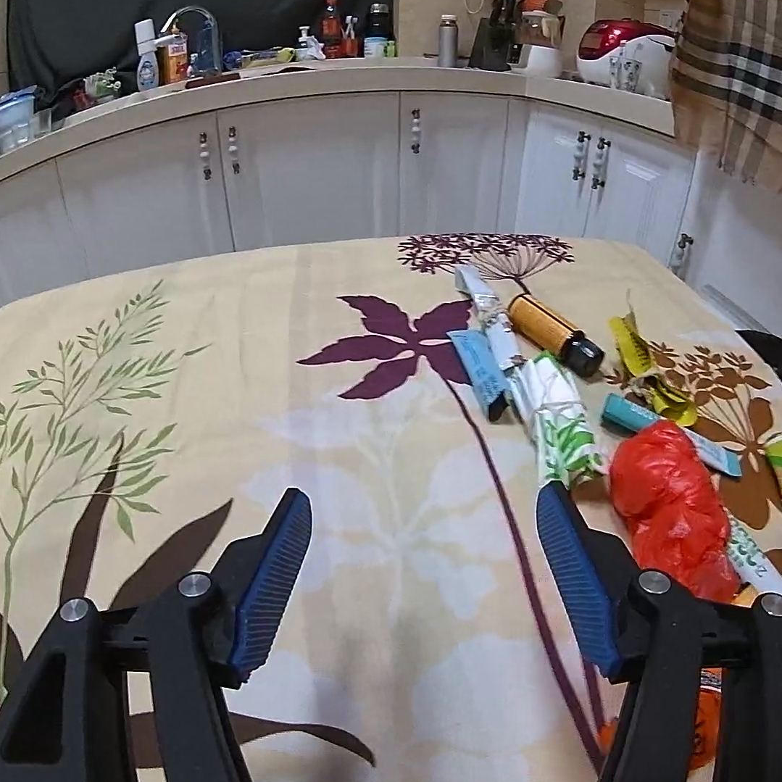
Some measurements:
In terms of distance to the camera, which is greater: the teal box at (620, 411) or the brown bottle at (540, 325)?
Depth comparison of the teal box at (620, 411) and the brown bottle at (540, 325): the farther is the brown bottle.
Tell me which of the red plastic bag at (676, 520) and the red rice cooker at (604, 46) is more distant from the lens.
Between the red plastic bag at (676, 520) and the red rice cooker at (604, 46), the more distant from the lens is the red rice cooker.
